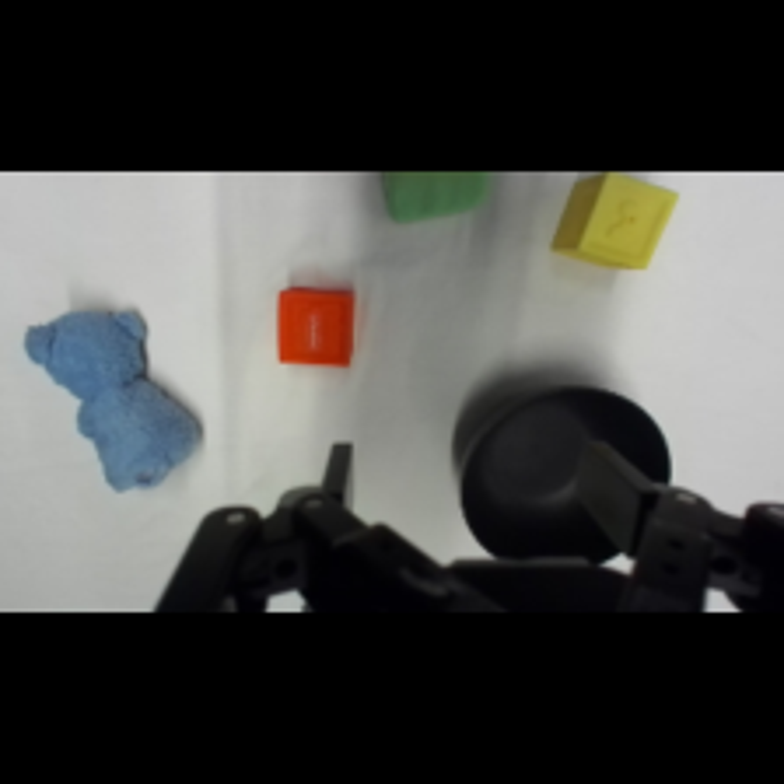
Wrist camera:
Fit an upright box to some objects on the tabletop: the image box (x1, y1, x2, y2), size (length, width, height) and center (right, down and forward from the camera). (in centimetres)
1. blue teddy bear: [24, 312, 200, 494]; [14.3, 6.9, 6.5]; [-22.4, 0.3, 35.7] cm

